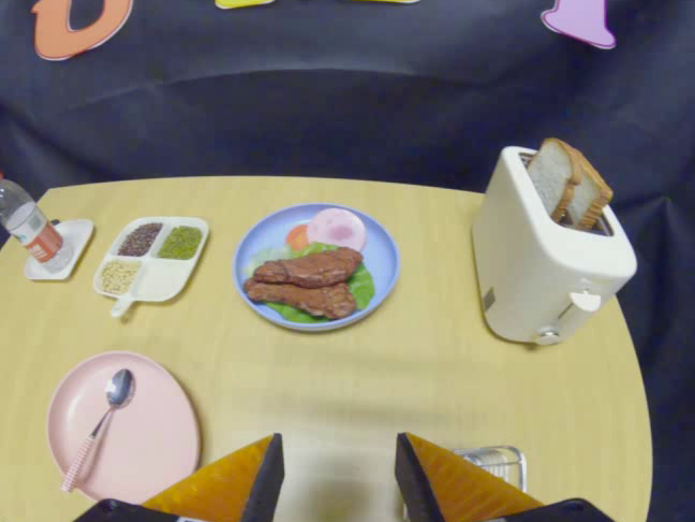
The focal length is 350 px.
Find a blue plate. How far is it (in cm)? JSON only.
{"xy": [265, 237], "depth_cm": 46.3}
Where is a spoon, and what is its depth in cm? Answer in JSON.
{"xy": [122, 382], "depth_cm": 32.3}
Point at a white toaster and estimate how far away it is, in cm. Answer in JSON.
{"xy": [556, 266], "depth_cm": 26.5}
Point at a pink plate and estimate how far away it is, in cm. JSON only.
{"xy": [146, 449], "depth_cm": 28.6}
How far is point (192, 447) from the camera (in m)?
0.28
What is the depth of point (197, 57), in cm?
43.2
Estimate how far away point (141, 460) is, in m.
0.28
